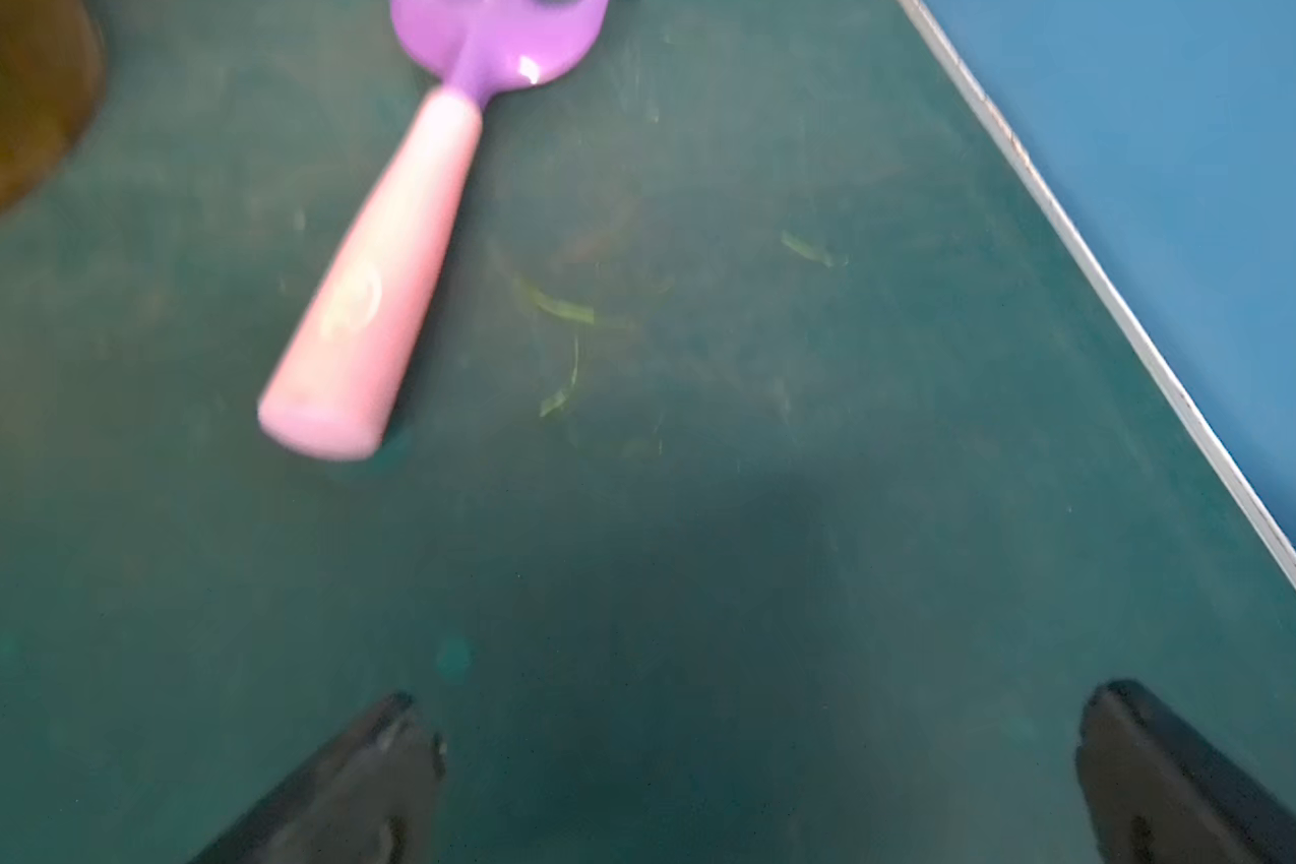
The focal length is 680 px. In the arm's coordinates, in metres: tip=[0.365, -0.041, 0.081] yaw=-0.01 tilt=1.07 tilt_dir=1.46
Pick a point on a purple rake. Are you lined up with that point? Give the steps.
Purple rake: at (493, 26)
Spot straight below the gripper: (683, 787)
Offset right in the picture ≈ -0.081 m
Offset up in the picture ≈ 0.212 m
Picture right, in the arm's axes = (cos(yaw), sin(yaw)) = (cos(-0.01), sin(-0.01)) = (1.000, -0.010)
Picture up, in the arm's axes = (-sin(yaw), cos(yaw)) = (0.010, 1.000)
Move = offset right × picture right + offset up × picture up = -0.081 × (1.000, -0.010) + 0.212 × (0.010, 1.000) = (-0.079, 0.213) m
Goal = tip + move = (0.365, -0.041) + (-0.079, 0.213) = (0.286, 0.172) m
Length of the move = √((-0.079)² + 0.213²) = 0.227 m
Lined up (within 0.02 m)? 0.227 ≥ 0.02, so no
